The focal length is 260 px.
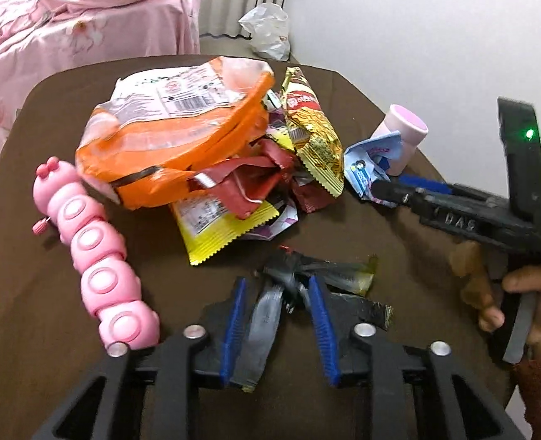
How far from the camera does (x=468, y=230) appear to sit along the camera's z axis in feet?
0.410

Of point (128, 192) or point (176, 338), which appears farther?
point (128, 192)

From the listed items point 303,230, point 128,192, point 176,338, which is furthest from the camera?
point 303,230

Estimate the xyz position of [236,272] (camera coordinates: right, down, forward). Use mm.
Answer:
(-20, 31, 149)

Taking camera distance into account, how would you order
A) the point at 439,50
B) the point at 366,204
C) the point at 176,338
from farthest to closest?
1. the point at 439,50
2. the point at 366,204
3. the point at 176,338

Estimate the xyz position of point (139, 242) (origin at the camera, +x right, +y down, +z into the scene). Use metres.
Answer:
(-0.081, 0.014, 0.143)

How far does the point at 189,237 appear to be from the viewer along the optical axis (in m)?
0.147

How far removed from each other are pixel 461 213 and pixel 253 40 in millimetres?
1816

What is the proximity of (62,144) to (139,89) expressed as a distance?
8.7cm

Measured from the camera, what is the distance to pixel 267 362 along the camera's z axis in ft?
0.400

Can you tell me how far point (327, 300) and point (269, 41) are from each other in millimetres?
1818

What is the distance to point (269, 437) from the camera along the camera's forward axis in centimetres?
9.6

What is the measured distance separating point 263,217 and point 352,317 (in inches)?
3.31

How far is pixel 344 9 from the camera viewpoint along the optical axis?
2.991ft

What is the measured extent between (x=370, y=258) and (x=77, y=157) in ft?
0.653

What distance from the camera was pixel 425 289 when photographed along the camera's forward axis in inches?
7.01

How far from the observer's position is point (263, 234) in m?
0.161

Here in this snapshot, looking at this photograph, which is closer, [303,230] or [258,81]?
[258,81]

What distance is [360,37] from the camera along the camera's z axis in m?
0.870

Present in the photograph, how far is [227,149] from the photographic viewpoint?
0.147 metres

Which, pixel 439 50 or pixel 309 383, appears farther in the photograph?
pixel 439 50

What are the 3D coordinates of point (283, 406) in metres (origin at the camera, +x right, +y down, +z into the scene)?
(0.006, 0.098, 0.109)
